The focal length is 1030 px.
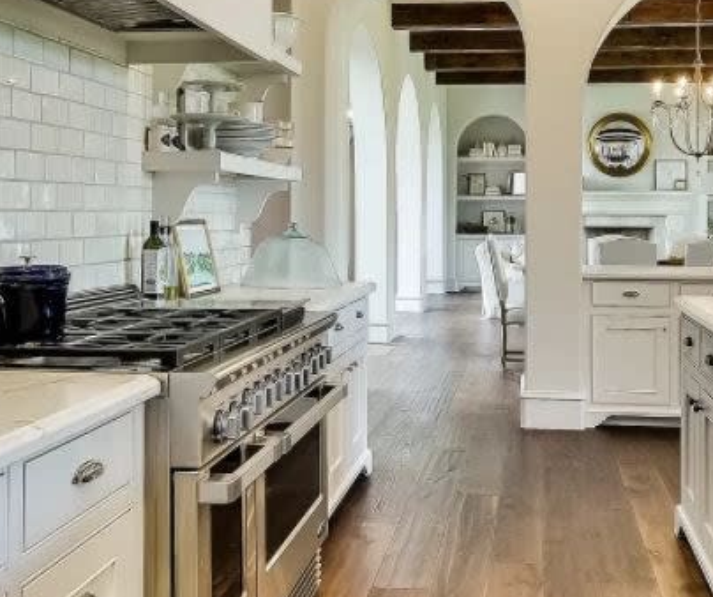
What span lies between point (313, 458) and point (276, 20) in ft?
5.17

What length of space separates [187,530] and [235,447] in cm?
24

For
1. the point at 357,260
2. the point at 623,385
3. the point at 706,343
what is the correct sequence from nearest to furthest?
the point at 706,343 < the point at 623,385 < the point at 357,260

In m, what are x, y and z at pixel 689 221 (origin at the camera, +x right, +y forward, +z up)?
(4.40, 13.73, 1.03)

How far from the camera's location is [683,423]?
368cm

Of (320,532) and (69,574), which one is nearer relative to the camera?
(69,574)

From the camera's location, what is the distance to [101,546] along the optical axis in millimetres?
1802

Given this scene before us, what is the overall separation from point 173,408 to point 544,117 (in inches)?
154

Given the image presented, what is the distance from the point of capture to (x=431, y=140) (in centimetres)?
1328

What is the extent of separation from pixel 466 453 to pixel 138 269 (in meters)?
2.30

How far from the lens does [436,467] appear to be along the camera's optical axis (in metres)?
4.87

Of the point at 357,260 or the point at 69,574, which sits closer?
the point at 69,574

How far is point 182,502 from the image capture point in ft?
6.63

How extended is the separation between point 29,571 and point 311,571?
1.68 metres

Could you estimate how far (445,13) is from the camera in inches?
342

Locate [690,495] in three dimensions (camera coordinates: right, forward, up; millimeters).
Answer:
(1128, 3581, -658)

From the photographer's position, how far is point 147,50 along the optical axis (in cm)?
325

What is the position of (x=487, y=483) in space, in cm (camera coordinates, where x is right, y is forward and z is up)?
(57, 458, -79)

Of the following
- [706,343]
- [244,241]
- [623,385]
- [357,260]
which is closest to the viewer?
[706,343]

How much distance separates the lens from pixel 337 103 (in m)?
5.66

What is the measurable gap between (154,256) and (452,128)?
11.7 metres

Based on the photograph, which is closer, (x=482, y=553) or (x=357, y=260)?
(x=482, y=553)

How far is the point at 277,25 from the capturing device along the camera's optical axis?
3662 mm
